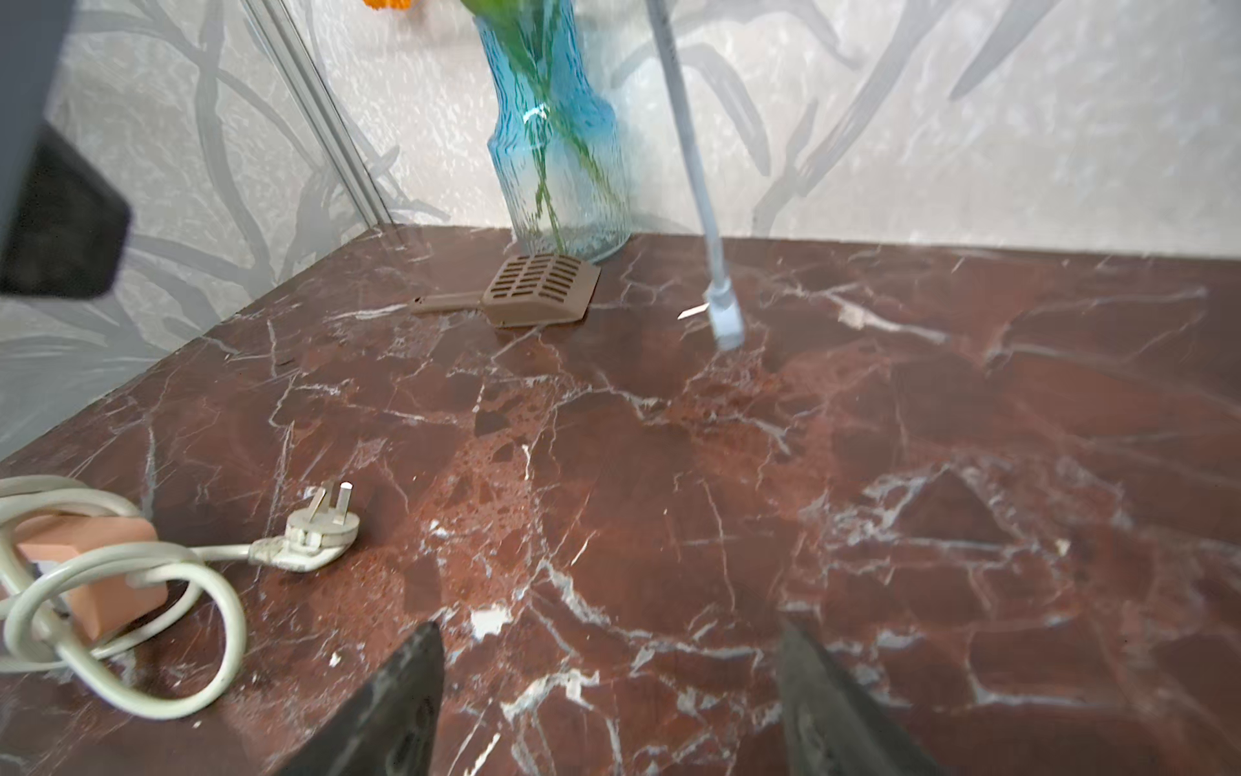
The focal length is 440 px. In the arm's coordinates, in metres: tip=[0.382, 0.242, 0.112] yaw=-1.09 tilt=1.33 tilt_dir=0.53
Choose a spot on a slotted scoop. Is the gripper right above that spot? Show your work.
Slotted scoop: pixel (540, 289)
Where the gripper would land: (666, 761)
Gap right in the picture ≈ -0.077 m
Gap up in the picture ≈ 0.301 m
Picture right, in the arm's axes = (cos(yaw), sin(yaw)) = (cos(-1.09), sin(-1.09)) = (0.462, -0.887)
Picture up, in the arm's axes = (-sin(yaw), cos(yaw)) = (0.887, 0.462)
Move = gap right * picture right + gap up * picture up = -0.077 * (0.462, -0.887) + 0.301 * (0.887, 0.462) = (0.231, 0.207) m
Goal = tip + move = (0.382, 0.242) + (0.231, 0.207) = (0.613, 0.449) m
Distance to move = sqrt(0.231^2 + 0.207^2) = 0.310 m
Lined up (within 0.02 m)? 0.310 >= 0.02, so no
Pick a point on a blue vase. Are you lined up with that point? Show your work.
Blue vase: pixel (553, 147)
Where the gripper would land: (666, 761)
Gap right in the picture ≈ -0.051 m
Gap up in the picture ≈ 0.394 m
Picture right, in the arm's axes = (cos(yaw), sin(yaw)) = (cos(-1.09), sin(-1.09)) = (0.462, -0.887)
Picture up, in the arm's axes = (-sin(yaw), cos(yaw)) = (0.887, 0.462)
Move = gap right * picture right + gap up * picture up = -0.051 * (0.462, -0.887) + 0.394 * (0.887, 0.462) = (0.326, 0.227) m
Goal = tip + move = (0.382, 0.242) + (0.326, 0.227) = (0.708, 0.469) m
Distance to move = sqrt(0.326^2 + 0.227^2) = 0.397 m
Lined up (within 0.02 m)? 0.397 >= 0.02, so no
